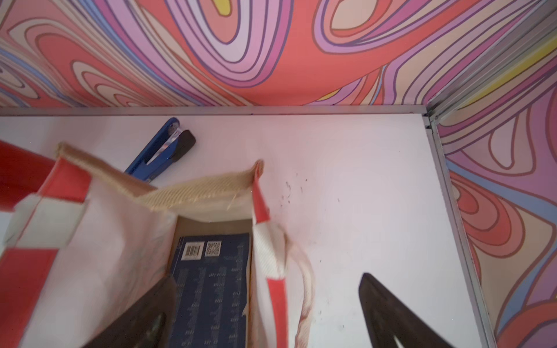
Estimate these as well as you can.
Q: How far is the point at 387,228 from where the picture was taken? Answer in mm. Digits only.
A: 367
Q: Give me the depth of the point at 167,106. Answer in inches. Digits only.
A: 18.9
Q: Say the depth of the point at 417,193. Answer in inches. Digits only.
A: 15.2
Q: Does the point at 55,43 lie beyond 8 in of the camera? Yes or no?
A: yes
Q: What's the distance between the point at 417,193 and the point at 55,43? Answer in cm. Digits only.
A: 72.0
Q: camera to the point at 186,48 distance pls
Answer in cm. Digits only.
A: 35.3
